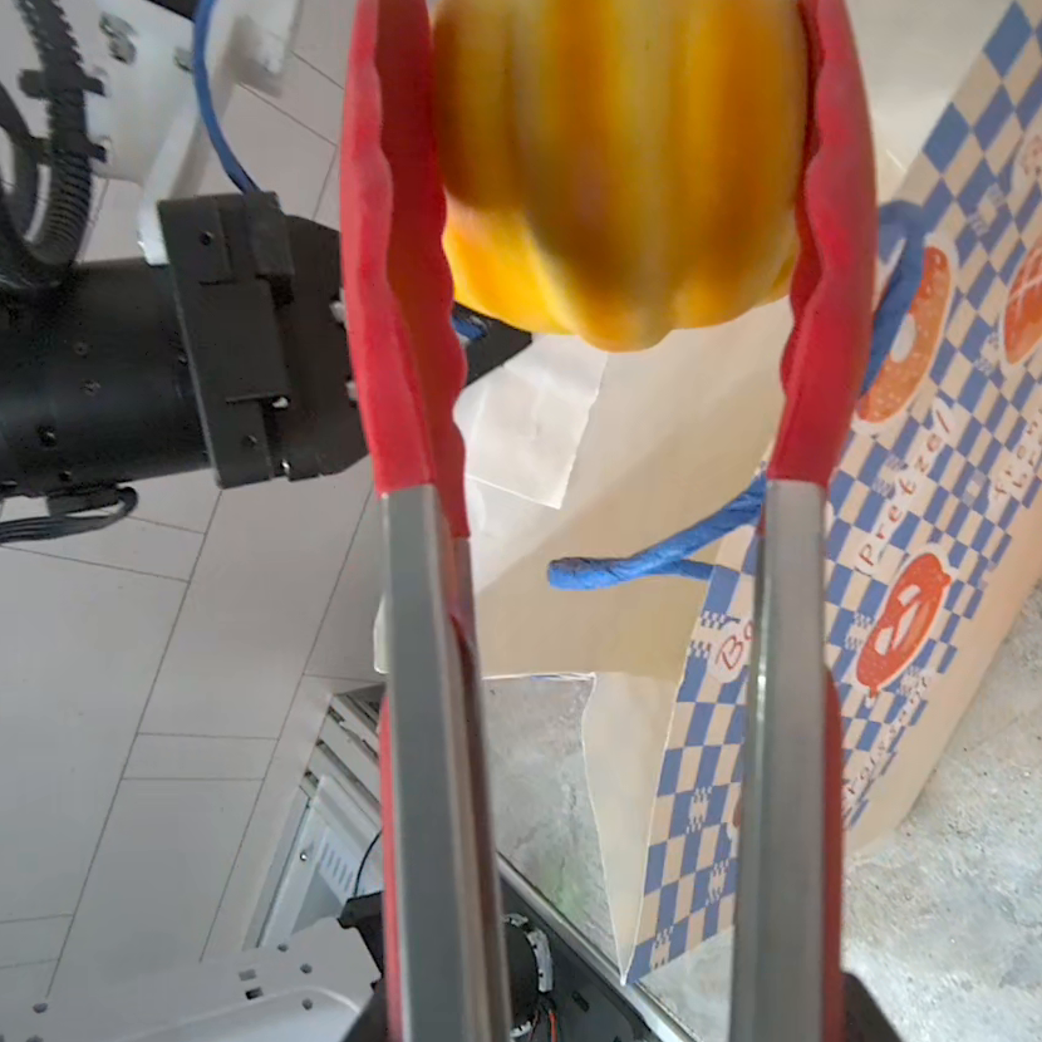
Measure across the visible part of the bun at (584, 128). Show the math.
Physical span ≈ 5.0 cm
Opposite edges: (438, 132), (806, 122)
Span in the image = √((806 - 438)² + (132 - 122)²) = 368 px
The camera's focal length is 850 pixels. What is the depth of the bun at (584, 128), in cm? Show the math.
Depth = focal length × physical span / span in the image = 850 × 5.0 / 368 = 11.5 cm
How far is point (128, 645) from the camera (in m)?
0.657
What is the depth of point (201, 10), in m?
0.224
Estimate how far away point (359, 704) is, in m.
0.784
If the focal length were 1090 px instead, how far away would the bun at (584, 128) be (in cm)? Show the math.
Depth = focal length × physical span / span in the image = 1090 × 5.0 / 368 = 14.8 cm
